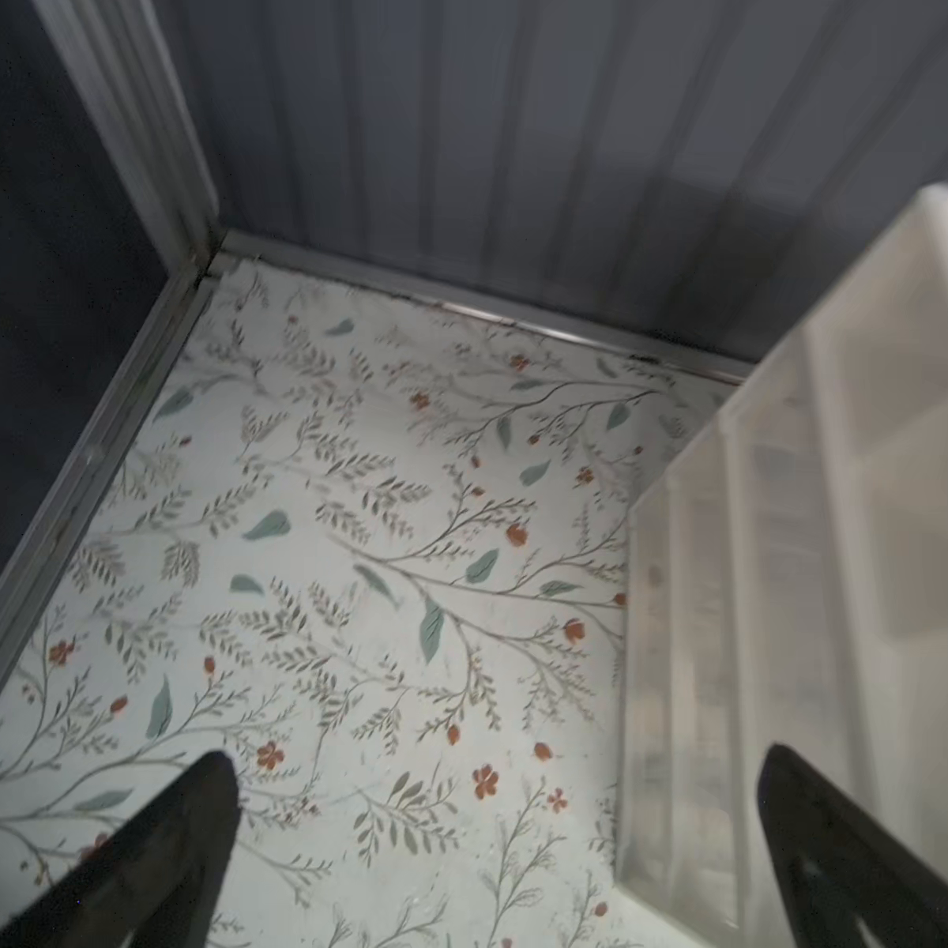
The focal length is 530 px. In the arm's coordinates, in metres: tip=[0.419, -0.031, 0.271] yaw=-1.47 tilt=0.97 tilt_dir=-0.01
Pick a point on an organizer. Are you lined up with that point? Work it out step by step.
Organizer: at (868, 547)
Going straight down, the gripper lands at: (426, 777)
Offset right in the picture ~ 0.135 m
Offset up in the picture ~ 0.063 m
Picture right, in the arm's axes = (cos(yaw), sin(yaw)) = (cos(-1.47), sin(-1.47)) = (0.101, -0.995)
Picture up, in the arm's axes = (-sin(yaw), cos(yaw)) = (0.995, 0.101)
Move = offset right * picture right + offset up * picture up = 0.135 * (0.101, -0.995) + 0.063 * (0.995, 0.101) = (0.076, -0.128) m
New position = tip + move = (0.419, -0.031) + (0.076, -0.128) = (0.495, -0.159) m
Length of the move = sqrt(0.076**2 + (-0.128)**2) = 0.149 m
Lined up (within 0.02 m)? 0.149 >= 0.02, so no
